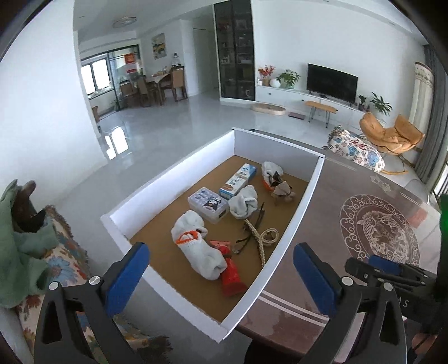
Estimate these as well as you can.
1. how far is the surface at x=138, y=299 from the surface at x=107, y=130 in real life
Measure in m. Digits only.
3.307
2. The surface at x=150, y=69 or the surface at x=264, y=139, farther from camera?
surface at x=150, y=69
3. camera to the surface at x=227, y=219 distance pls
Measure in m. Digits only.
0.399
4. Does the camera see the surface at x=138, y=299 at a greater distance than the surface at x=300, y=289?
yes
5. Less than 6 m from the camera: is that where the surface at x=264, y=107 is?
yes
6. How much distance separates the camera from the surface at x=107, y=130 (m)? Digits only.
2.767
7. The surface at x=150, y=69 is how far from the surface at x=227, y=219 (m)? Digits only.
5.432
